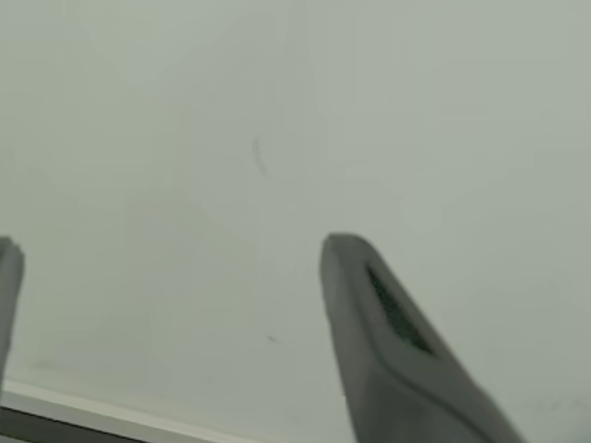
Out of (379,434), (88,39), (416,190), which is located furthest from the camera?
(416,190)

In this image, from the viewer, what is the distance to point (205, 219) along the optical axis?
635 mm

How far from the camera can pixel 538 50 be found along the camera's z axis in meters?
0.60

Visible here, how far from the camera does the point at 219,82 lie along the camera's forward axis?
0.58 metres

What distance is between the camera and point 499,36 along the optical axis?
59.1 centimetres

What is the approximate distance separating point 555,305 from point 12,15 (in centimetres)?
53.6

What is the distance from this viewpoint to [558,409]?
0.78 metres

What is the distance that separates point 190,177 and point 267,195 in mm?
67

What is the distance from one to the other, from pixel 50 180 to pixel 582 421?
570 mm

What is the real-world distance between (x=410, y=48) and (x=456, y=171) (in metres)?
0.11

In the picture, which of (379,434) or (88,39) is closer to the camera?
(379,434)

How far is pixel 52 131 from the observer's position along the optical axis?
1.905 feet

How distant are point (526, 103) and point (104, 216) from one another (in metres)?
0.36

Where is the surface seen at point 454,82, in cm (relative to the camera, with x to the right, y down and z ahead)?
(12.1, -11.0, 60.3)

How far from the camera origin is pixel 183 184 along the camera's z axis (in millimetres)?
617

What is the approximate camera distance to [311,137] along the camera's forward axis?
0.61 metres

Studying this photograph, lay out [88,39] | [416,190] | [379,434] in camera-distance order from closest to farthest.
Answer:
1. [379,434]
2. [88,39]
3. [416,190]

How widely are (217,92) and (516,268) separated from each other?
0.31 m

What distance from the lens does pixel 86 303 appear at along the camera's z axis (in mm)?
664

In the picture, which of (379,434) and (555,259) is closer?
(379,434)

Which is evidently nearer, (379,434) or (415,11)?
(379,434)

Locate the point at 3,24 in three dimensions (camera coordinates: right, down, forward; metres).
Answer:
(-0.224, -0.153, 0.534)

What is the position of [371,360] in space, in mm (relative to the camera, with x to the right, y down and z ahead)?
(8, 16, 87)
